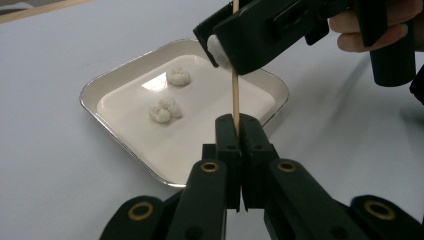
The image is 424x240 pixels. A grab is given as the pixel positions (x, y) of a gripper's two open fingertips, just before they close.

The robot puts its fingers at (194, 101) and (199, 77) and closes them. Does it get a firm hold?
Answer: No

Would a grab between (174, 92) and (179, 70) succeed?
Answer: Yes

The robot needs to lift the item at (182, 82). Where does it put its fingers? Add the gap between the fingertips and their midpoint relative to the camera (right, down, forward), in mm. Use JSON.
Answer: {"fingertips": [[156, 82], [199, 79]], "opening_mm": 45, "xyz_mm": [-36, -41, 230]}

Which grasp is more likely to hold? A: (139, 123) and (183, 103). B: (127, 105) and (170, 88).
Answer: A

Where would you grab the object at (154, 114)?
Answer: [[137, 120], [192, 111]]

